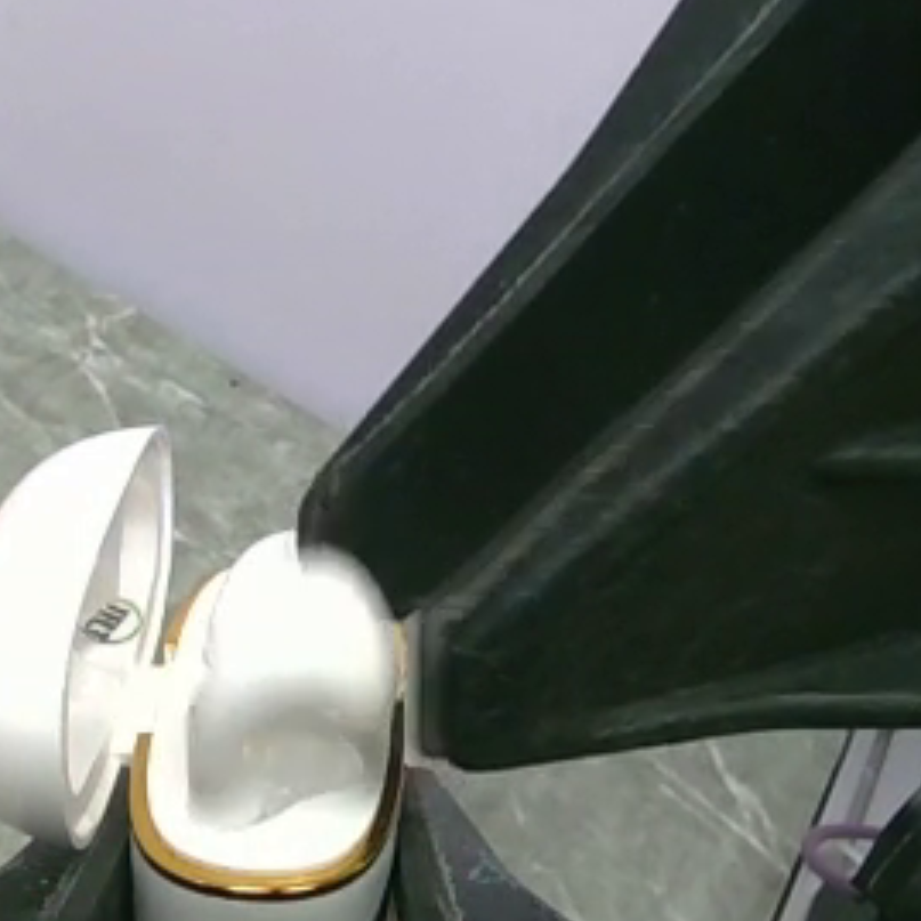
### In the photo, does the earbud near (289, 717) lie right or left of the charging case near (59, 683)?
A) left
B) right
B

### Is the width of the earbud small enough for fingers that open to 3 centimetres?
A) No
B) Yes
B

